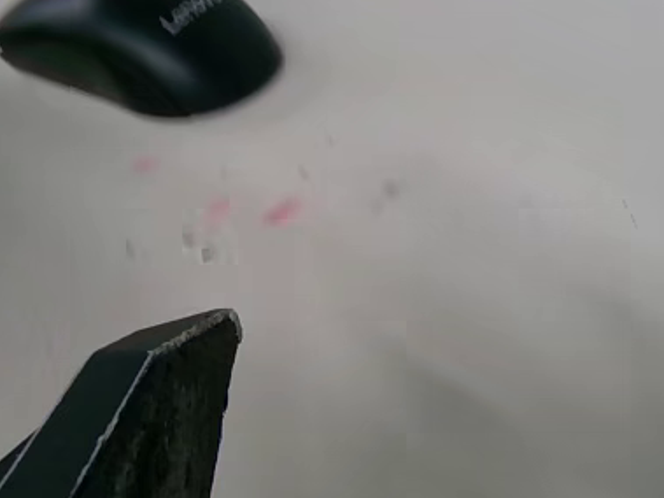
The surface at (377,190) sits 0.197 meters from the camera.
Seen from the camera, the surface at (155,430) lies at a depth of 0.072 meters.
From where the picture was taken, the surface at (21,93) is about 0.274 meters away.
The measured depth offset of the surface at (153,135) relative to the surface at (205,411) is 0.150 meters.
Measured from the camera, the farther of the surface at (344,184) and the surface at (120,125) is the surface at (120,125).
